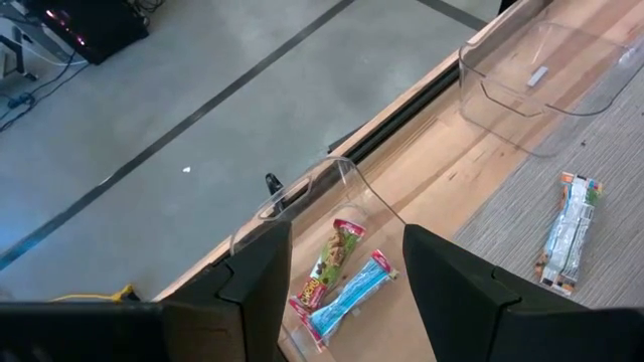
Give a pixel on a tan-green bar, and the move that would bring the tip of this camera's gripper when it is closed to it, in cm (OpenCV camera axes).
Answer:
(327, 264), offset (-0.6, 8.5, 30.8)

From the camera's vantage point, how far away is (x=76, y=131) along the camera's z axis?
6.751 feet

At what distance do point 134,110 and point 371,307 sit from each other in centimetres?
212.9

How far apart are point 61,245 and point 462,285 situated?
7.011ft

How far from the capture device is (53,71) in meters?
2.426

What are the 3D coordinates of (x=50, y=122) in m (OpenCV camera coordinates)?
(-1.839, -0.416, 2.165)

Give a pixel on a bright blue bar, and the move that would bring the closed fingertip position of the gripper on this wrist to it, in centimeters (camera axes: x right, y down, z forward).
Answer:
[347, 294], offset (1.8, 11.3, 28.2)

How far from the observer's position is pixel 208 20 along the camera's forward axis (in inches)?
88.44

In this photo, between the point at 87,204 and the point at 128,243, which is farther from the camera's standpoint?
the point at 87,204

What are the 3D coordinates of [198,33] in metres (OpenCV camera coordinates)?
(-0.859, -1.028, 2.210)

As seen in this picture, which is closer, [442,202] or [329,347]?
[329,347]

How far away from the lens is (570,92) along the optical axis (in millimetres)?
457

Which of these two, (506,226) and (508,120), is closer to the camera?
(506,226)

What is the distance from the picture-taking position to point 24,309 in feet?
0.111

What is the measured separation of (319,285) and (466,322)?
352 millimetres

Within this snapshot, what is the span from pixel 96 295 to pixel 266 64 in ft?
4.817

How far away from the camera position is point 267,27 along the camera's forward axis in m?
2.067

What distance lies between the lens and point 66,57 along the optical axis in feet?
7.819

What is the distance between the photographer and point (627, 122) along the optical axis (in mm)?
420
